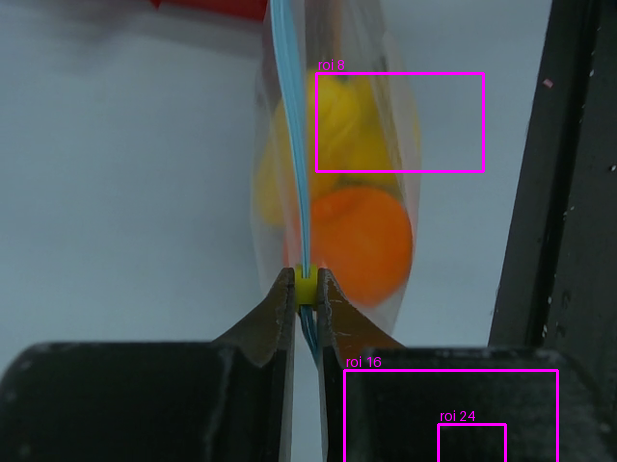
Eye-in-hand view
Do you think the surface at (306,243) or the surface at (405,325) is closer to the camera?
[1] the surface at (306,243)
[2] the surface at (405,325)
1
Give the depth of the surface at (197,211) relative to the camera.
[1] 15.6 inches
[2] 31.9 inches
1
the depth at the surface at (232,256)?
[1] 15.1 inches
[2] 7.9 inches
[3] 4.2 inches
1
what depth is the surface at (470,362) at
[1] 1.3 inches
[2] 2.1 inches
1
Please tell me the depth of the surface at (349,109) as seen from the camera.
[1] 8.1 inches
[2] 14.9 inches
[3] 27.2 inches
1
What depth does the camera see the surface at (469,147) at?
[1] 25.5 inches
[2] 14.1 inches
2
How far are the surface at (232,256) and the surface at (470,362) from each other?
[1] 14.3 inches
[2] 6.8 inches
1
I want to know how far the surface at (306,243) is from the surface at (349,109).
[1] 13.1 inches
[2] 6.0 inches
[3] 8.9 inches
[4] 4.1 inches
4
